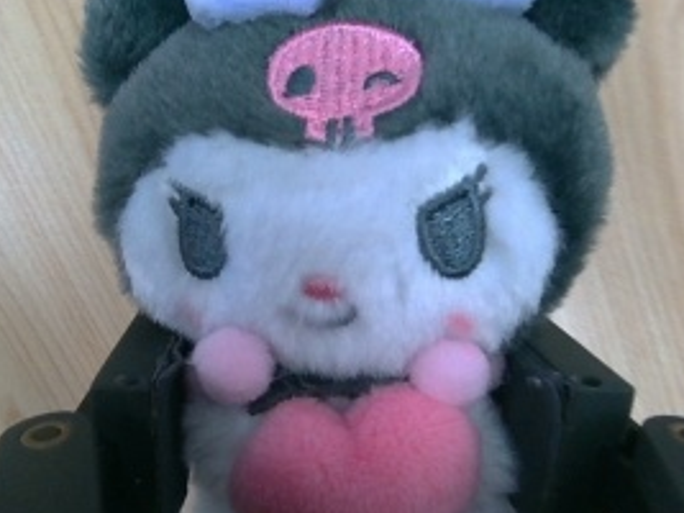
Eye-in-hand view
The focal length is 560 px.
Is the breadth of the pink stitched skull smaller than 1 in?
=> yep
